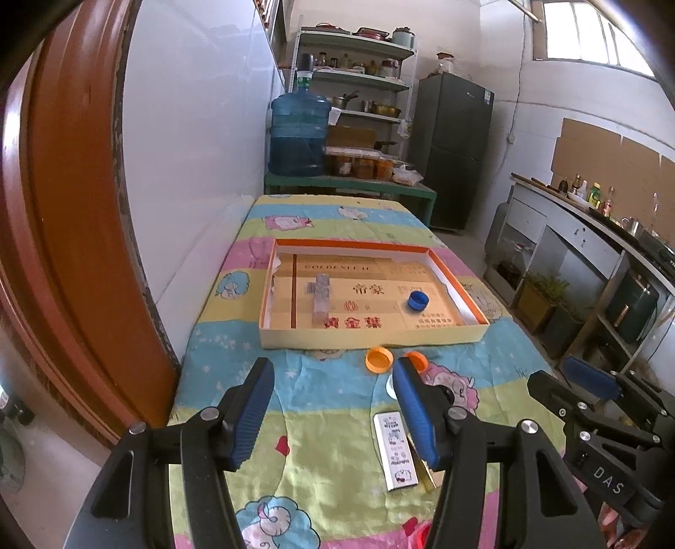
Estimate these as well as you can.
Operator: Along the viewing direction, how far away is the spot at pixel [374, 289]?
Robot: 39.3 cm
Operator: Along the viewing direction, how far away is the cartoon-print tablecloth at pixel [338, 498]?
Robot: 16.1 cm
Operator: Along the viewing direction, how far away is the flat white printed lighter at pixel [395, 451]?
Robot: 19.2 cm
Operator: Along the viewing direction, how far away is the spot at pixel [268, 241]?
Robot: 50.5 cm
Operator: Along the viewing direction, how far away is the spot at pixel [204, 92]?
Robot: 24.0 cm
